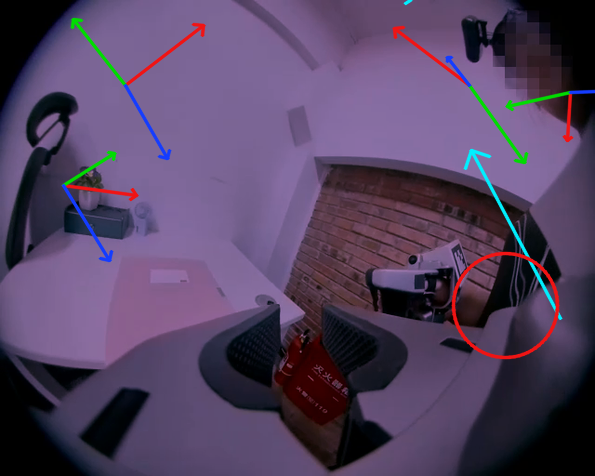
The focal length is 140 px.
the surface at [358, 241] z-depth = 69.9 cm
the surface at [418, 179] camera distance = 53.0 cm
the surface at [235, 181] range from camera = 66.8 cm
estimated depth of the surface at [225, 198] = 66.2 cm
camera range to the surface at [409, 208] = 55.5 cm
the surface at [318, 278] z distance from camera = 80.9 cm
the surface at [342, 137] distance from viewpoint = 66.7 cm
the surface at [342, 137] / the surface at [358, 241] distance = 58.9 cm
